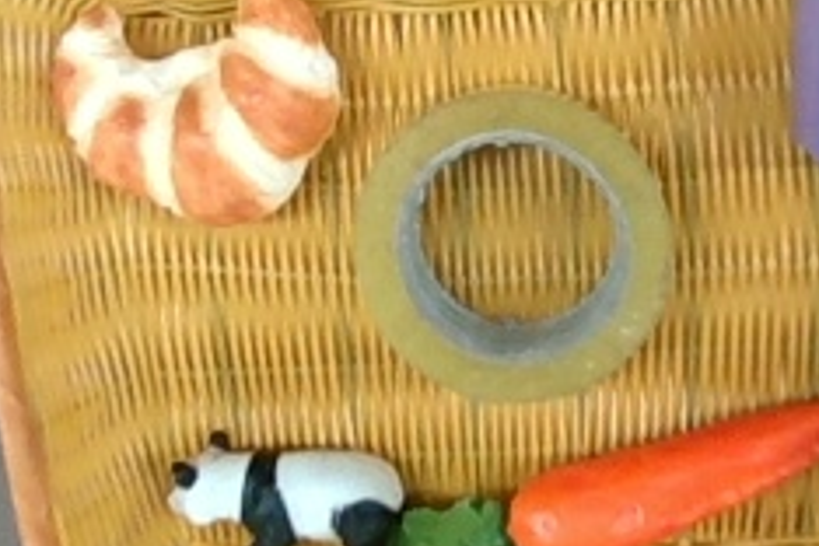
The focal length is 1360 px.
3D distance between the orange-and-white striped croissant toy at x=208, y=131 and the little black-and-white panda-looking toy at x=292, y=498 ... 0.143 metres.
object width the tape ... 0.108 metres.
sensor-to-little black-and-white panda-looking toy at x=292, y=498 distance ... 0.513 metres.
